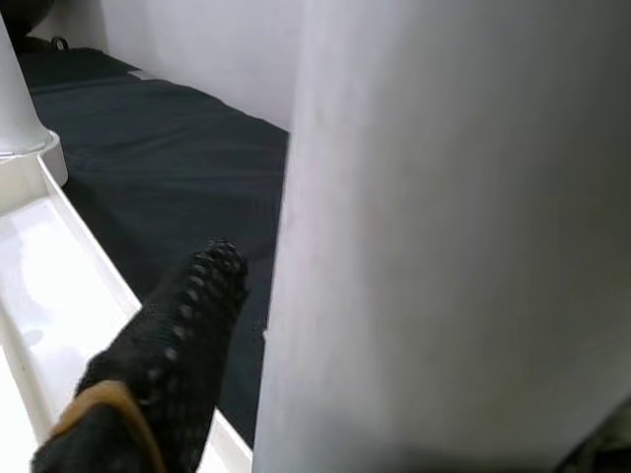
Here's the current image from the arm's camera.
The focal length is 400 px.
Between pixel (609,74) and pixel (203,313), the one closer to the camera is pixel (609,74).
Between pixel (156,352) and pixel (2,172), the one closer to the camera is pixel (156,352).
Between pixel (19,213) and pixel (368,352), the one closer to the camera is pixel (368,352).
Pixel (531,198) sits 44 millimetres from the camera.
